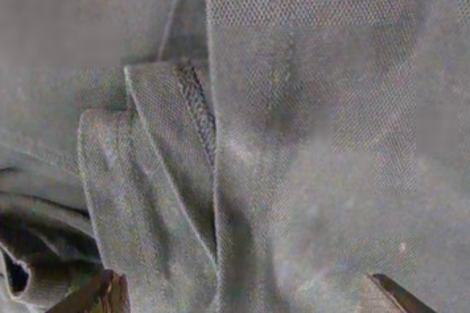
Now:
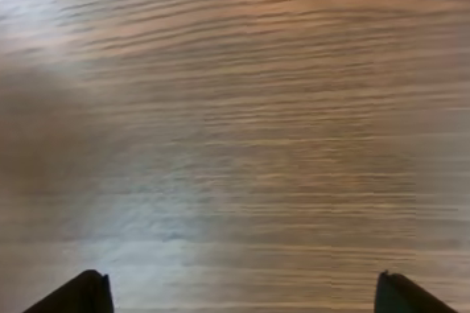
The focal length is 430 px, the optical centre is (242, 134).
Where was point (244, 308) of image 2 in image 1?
out of view
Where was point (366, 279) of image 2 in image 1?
out of view
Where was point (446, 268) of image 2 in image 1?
out of view
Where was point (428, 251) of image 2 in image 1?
out of view
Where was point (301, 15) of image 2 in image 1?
out of view
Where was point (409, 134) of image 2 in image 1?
out of view
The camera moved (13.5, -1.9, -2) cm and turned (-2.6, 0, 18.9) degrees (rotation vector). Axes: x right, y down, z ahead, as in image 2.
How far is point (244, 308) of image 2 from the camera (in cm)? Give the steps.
Match in image 1: out of view, so can't triangulate
Depth ≈ 19.6 cm
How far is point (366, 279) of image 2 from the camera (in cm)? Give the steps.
Match in image 1: out of view, so can't triangulate
Depth ≈ 18.0 cm
